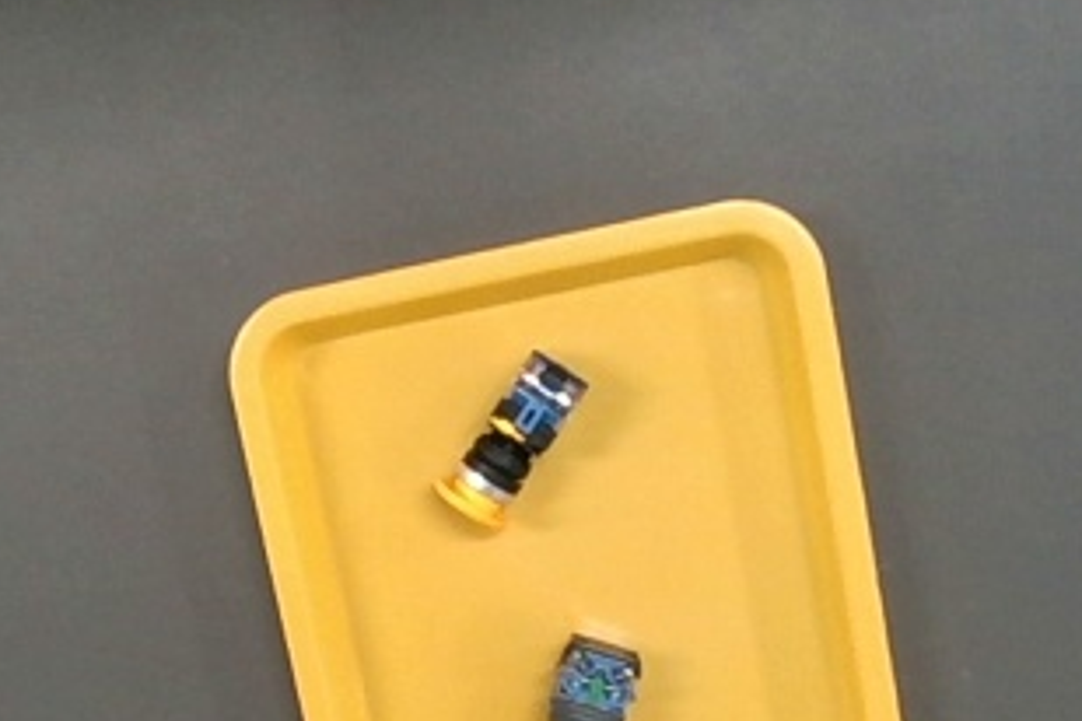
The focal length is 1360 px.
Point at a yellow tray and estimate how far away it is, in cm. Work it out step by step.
Position in the image: (691, 519)
Edges: (295, 665), (868, 550)
Size in the image = sqrt((868 - 295)^2 + (665 - 550)^2) = 584 px
Physical size ≈ 26.3 cm
Depth = focal length * physical size / size in the image = 1360 * 26.3 / 584 = 61.2 cm
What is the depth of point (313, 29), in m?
0.618
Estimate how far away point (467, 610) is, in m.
0.643
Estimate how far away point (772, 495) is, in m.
0.618
